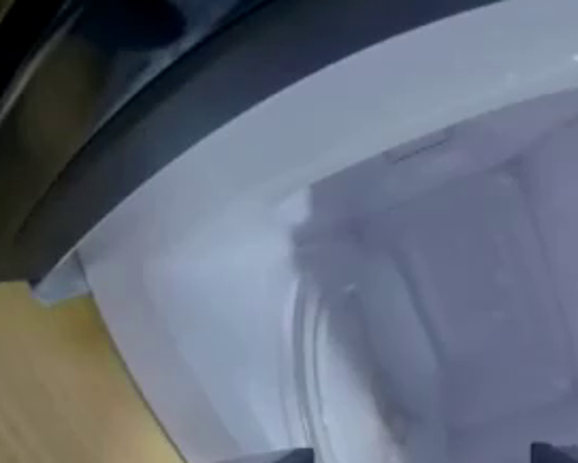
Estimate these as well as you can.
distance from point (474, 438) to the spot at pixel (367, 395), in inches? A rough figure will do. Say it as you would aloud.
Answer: Seven inches.
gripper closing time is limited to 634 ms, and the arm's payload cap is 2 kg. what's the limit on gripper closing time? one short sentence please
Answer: the gripper closing time is limited to 634 ms.
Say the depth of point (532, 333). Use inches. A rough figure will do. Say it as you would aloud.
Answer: Ten inches.
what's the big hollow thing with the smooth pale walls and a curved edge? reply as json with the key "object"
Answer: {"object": "an open container or compartment"}
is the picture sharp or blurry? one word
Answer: blurry
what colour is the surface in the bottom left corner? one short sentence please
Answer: it's a yellowish tan colour.
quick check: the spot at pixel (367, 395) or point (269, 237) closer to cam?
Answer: Point (269, 237).
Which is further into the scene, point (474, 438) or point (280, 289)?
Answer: Point (474, 438).
